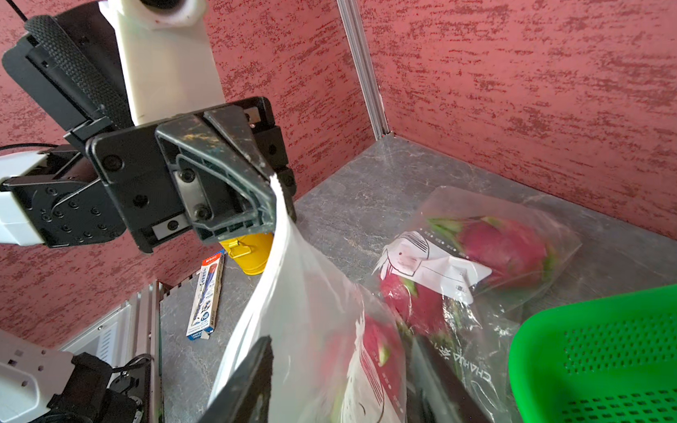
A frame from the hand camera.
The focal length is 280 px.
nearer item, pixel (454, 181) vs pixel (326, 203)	pixel (454, 181)
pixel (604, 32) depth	12.0 inches
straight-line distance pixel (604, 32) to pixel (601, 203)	9.6 inches
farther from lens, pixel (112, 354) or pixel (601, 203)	pixel (112, 354)
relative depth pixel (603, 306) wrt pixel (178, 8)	5.6 inches
